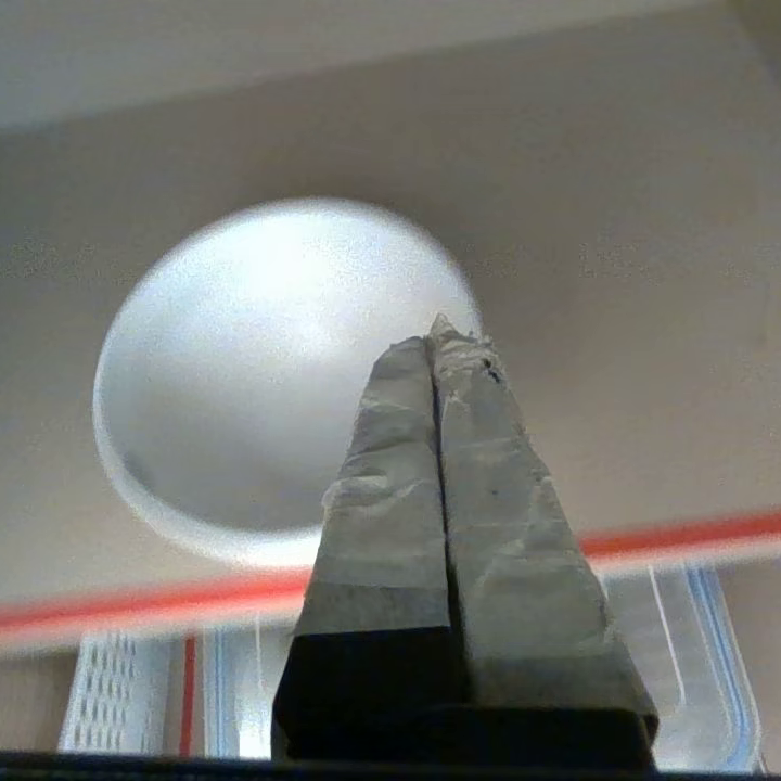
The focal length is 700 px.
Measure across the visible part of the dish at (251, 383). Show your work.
True size ≈ 13.0 cm
Edge pixels: (150, 524), (379, 208)
Size in the image = √((379 - 150)² + (524 - 208)²) = 390 px
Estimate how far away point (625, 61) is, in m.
0.352
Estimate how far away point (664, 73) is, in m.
0.342
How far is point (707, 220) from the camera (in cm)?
29.4
